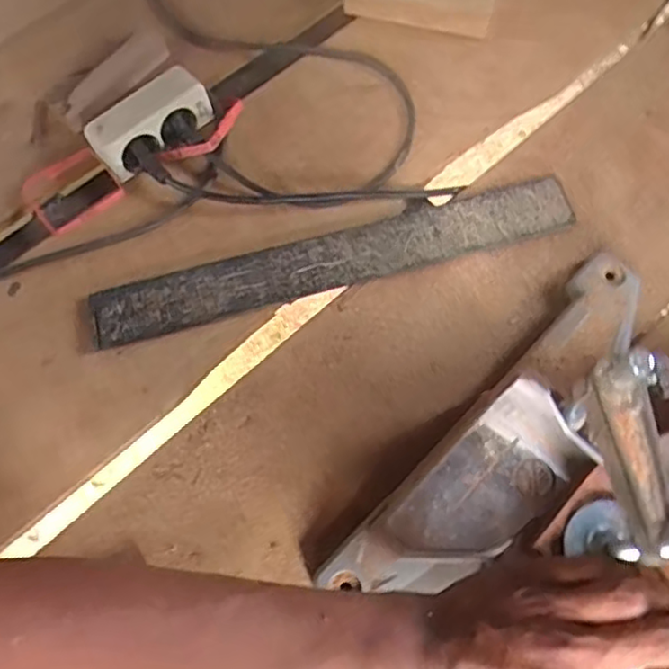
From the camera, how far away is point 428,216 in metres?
0.56

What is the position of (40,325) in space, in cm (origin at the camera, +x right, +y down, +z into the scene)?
(-24.1, -0.7, 53.8)

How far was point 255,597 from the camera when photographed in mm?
321

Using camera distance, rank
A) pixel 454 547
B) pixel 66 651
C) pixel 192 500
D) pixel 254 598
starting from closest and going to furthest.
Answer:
1. pixel 66 651
2. pixel 254 598
3. pixel 454 547
4. pixel 192 500

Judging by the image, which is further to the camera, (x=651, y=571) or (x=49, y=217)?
(x=49, y=217)

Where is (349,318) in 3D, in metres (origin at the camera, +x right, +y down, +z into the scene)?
(0.012, -0.013, 0.535)

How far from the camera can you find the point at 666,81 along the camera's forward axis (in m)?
0.62

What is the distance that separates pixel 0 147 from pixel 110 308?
20.5cm

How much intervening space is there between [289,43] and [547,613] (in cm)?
55.8

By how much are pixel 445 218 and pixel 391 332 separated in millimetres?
111

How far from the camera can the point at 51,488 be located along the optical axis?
0.49 metres

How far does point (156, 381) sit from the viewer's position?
52.1 cm

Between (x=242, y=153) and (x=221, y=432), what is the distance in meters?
0.25

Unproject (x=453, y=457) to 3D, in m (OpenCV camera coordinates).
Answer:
(0.077, 0.079, 0.422)

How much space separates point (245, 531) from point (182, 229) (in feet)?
0.83

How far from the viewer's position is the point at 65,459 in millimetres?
500

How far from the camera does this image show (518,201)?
0.56 m

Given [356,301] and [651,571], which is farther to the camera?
[356,301]

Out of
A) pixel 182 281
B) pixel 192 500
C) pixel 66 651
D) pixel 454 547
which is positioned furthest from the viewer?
pixel 182 281

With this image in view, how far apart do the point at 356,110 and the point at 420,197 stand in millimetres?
105

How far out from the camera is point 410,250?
0.55 metres

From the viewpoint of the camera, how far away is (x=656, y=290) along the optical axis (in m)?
0.54
